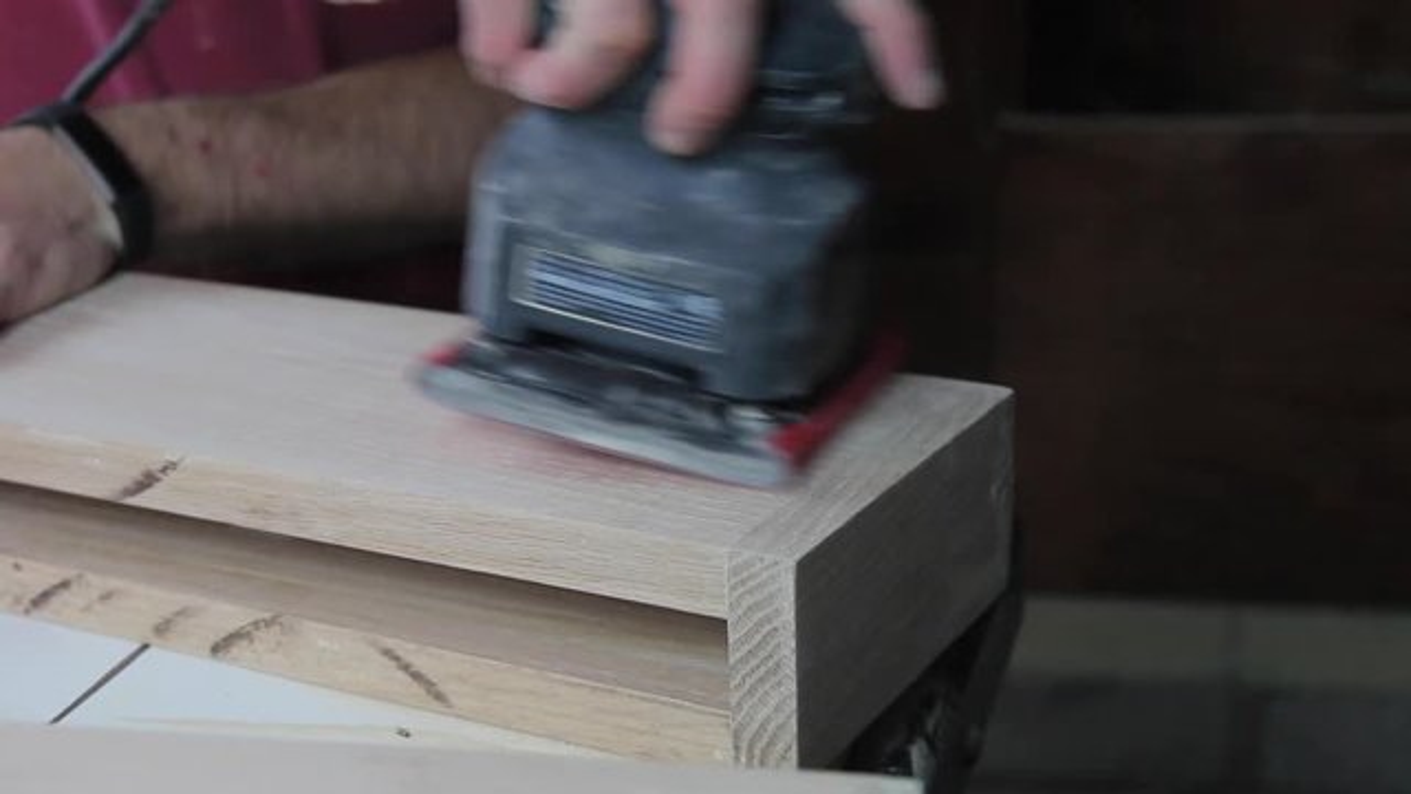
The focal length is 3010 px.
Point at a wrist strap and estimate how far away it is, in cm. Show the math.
Location: (102, 173)
Opposite edges: (54, 104), (151, 252)
Apparent size = √((151 − 54)² + (252 − 104)²) = 177 px
Actual size ≈ 5.8 cm
Depth = focal length × actual size / apparent size = 3010 × 5.8 / 177 = 98.6 cm
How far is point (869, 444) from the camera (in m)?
0.772
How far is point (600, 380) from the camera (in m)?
0.774
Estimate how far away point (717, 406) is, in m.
0.764
